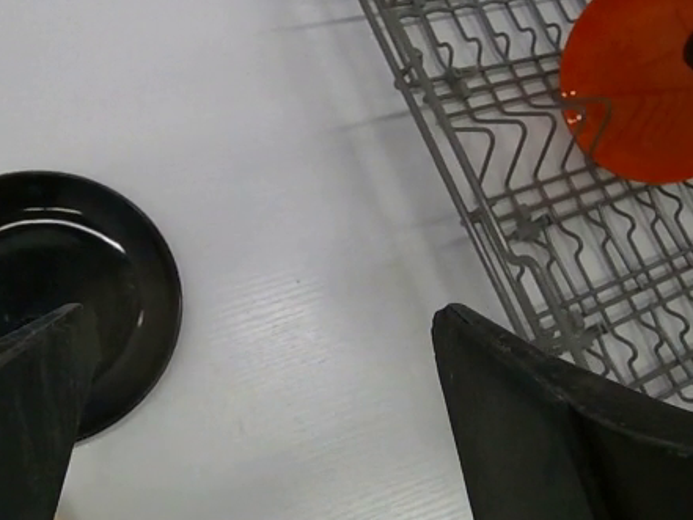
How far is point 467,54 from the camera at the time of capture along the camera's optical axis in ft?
1.600

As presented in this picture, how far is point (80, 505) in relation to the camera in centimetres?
30.3

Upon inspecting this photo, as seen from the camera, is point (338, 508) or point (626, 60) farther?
point (626, 60)

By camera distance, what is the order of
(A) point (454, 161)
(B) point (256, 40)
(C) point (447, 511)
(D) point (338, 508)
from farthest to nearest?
(A) point (454, 161) → (B) point (256, 40) → (C) point (447, 511) → (D) point (338, 508)

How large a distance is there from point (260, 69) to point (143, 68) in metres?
0.079

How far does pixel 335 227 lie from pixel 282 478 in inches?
6.22

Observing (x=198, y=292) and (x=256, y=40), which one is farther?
(x=256, y=40)

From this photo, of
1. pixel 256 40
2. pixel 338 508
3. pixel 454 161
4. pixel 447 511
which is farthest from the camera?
pixel 454 161

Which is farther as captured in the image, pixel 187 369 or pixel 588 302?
pixel 588 302

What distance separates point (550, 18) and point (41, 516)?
0.544 m

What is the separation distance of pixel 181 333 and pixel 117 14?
0.710 ft

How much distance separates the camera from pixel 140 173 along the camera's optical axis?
0.364 metres

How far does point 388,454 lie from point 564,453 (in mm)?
301

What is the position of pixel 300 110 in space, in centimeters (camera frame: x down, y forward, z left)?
(-10.3, 42.0, 3.2)

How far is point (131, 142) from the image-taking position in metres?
0.368

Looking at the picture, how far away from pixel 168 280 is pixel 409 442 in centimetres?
17.4

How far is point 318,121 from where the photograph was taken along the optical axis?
42.2 centimetres

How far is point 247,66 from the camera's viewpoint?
16.31 inches

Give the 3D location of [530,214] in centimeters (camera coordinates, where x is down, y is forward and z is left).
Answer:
(-3.3, 45.9, -13.2)

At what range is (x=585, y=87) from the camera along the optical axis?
0.488m

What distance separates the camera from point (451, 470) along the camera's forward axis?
386 millimetres

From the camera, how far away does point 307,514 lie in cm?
34.5

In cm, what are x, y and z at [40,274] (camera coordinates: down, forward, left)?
(0.8, 32.1, 16.7)
